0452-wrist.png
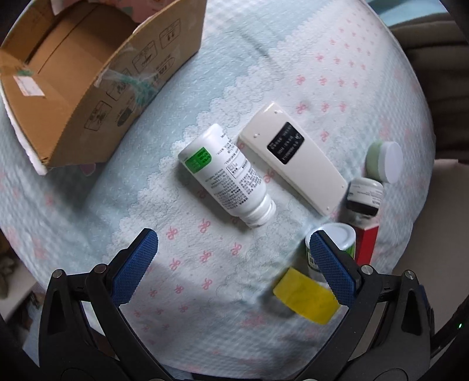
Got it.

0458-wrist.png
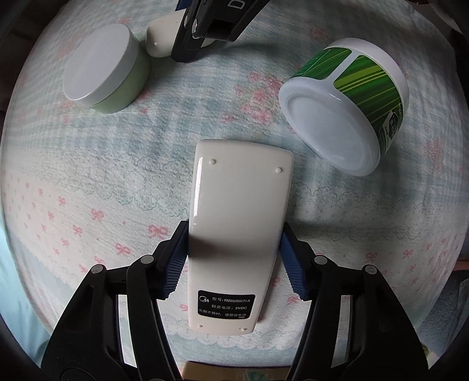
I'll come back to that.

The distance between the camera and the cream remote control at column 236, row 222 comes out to 105 mm.
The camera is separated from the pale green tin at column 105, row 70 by 75 mm.
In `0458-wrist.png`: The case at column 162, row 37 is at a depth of 96 mm.
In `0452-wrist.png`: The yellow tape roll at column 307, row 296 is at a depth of 154 mm.
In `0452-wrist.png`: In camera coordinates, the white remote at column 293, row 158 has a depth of 179 mm.
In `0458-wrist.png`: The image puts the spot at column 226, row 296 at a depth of 109 mm.
